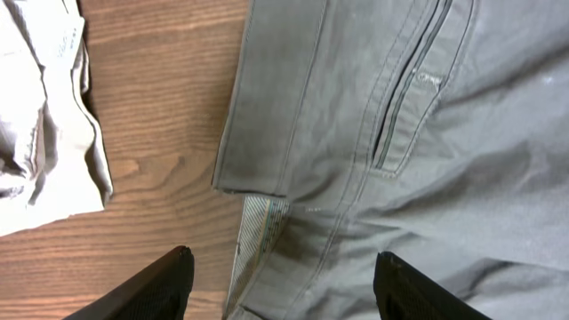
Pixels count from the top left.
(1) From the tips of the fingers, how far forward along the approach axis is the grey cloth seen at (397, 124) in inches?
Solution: 4.7 inches
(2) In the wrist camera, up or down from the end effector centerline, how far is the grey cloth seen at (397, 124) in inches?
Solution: Up 0.3 inches
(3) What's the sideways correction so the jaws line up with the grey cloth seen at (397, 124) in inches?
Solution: Right 3.1 inches
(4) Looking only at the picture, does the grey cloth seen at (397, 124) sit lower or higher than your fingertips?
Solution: Higher
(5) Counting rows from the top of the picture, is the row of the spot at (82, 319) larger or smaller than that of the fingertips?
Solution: Larger
